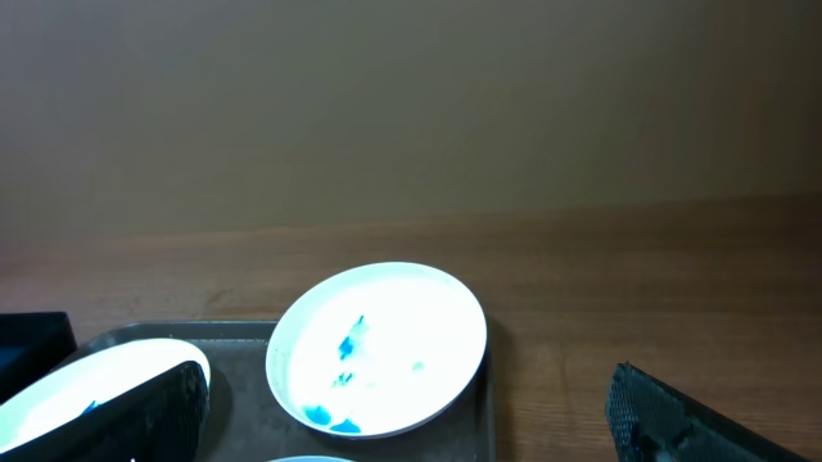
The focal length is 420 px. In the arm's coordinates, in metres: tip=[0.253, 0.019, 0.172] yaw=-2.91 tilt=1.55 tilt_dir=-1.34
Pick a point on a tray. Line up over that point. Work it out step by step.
Tray: pixel (484, 429)
Going straight down, the gripper lands: below the picture
Gap right in the picture: about 0.031 m
Gap up in the picture: about 0.126 m
Picture right, in the arm's axes = (cos(yaw), sin(yaw)) = (cos(-2.91), sin(-2.91)) = (-0.973, -0.230)
Picture up, in the arm's axes = (-sin(yaw), cos(yaw)) = (0.230, -0.973)
Move = gap right * picture right + gap up * picture up = 0.031 * (-0.973, -0.230) + 0.126 * (0.230, -0.973) = (-0.001, -0.130) m
New position = tip + move = (0.253, 0.019) + (-0.001, -0.130) = (0.252, -0.111) m
Distance to move = sqrt((-0.001)^2 + (-0.130)^2) = 0.130 m
Lined up before the move (within 0.02 m)? 0.130 >= 0.02, so no
